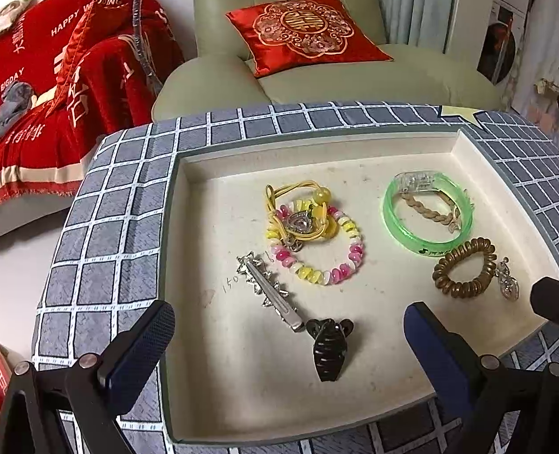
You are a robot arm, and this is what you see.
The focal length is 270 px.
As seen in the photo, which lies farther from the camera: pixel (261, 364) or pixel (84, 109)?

pixel (84, 109)

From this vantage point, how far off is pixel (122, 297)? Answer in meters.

approx. 0.173 metres

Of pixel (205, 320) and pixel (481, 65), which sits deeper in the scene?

pixel (481, 65)

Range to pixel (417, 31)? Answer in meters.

approx. 0.808 metres

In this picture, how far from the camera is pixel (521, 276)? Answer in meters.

approx. 0.162 metres

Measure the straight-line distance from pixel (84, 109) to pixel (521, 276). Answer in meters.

approx. 0.882 metres

